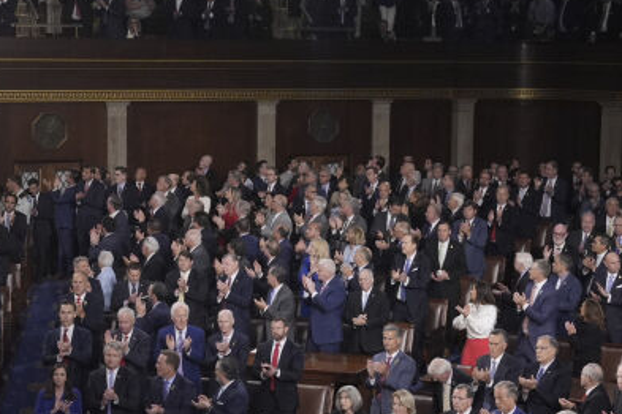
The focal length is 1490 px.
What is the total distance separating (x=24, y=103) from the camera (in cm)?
2413

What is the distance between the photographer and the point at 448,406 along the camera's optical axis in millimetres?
12329

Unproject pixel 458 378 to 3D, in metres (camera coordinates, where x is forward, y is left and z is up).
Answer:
(14.73, -1.46, -1.70)

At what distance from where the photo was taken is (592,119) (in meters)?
26.4

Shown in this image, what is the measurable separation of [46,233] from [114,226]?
2.81m

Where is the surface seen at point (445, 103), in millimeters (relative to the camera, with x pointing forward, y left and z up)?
(27267, -2442, 1874)

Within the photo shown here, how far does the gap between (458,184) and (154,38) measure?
6099 mm

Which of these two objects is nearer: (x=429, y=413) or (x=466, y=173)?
(x=429, y=413)

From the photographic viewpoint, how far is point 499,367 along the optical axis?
1245 centimetres

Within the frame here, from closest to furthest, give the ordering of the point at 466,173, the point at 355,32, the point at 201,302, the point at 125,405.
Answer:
the point at 125,405, the point at 201,302, the point at 466,173, the point at 355,32

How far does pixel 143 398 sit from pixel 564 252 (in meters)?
5.44

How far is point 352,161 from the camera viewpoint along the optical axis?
26695mm

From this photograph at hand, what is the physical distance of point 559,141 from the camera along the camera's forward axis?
2704 centimetres

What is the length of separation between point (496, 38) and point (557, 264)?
12.7 m

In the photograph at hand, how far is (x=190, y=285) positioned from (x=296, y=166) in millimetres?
6634

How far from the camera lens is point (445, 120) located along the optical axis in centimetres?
2739

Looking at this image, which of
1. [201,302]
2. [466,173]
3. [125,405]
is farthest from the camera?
[466,173]

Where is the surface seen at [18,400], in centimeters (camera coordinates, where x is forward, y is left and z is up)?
(1635, 324, -214)

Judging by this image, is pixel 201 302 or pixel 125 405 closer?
pixel 125 405

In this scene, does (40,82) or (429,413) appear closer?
(429,413)

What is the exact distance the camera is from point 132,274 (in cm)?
1541

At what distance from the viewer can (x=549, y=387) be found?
12.4 meters

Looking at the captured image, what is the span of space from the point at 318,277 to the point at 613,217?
14.4 feet
